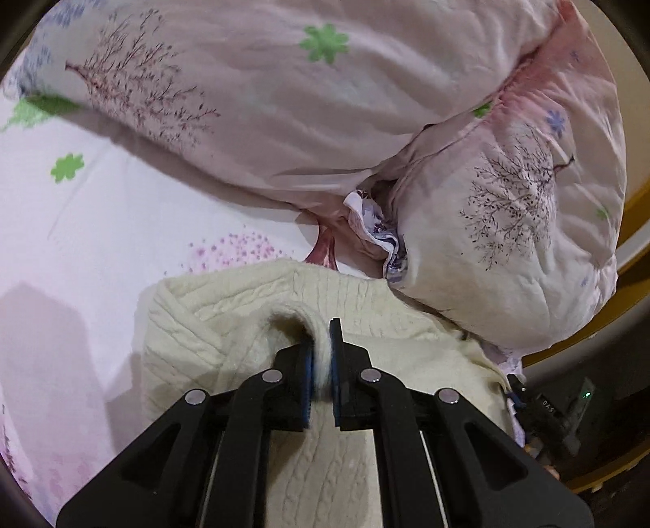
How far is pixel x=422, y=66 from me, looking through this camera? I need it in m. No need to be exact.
Maybe 0.10 m.
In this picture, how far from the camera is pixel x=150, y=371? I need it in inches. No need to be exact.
3 in from the camera.
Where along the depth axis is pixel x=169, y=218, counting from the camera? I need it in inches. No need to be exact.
The depth is 5 in.
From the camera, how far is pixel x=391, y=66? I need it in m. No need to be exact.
Pixel x=391, y=66 sits about 0.10 m away.
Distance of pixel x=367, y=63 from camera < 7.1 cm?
No
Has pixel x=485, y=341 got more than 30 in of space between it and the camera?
No
